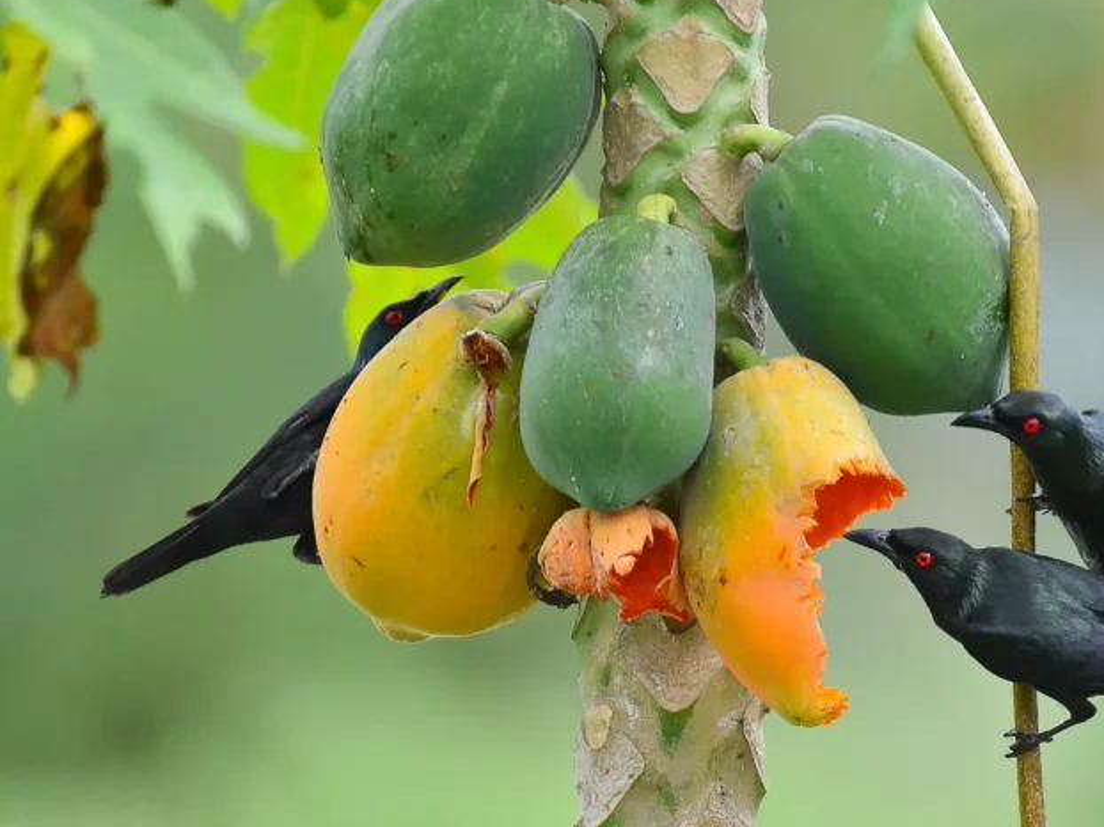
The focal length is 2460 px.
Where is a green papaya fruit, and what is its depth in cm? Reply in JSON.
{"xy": [457, 116], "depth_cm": 109.7}
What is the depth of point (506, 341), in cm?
110.1
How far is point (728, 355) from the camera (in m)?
1.116
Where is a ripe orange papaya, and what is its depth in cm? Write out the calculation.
Position in the image: (776, 524)
Endpoints: (765, 701), (794, 357)
Apparent size = sqrt((794 - 765)**2 + (701 - 357)**2) = 345 px
Real size ~ 14.5 cm
Distance = focal length * real size / apparent size = 2460 * 14.5 / 345 = 103.4 cm
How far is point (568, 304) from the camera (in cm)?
105.1
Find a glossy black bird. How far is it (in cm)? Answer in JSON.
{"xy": [1067, 629], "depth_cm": 112.0}
